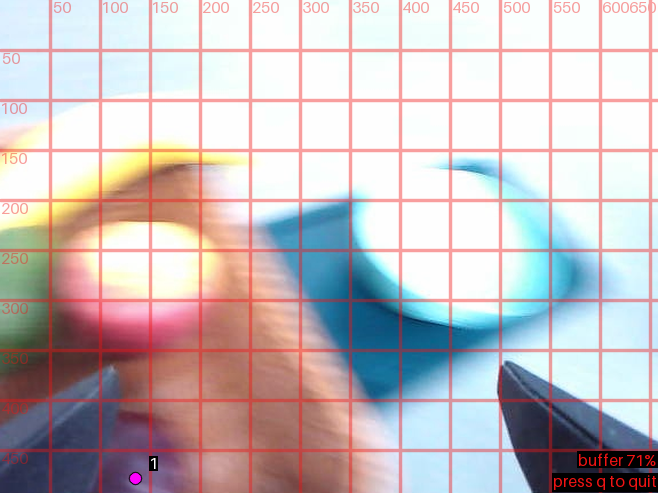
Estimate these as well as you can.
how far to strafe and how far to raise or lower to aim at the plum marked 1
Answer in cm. 7.2 cm to the left / 8.8 cm down
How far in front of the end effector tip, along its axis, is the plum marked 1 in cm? 6.1 cm
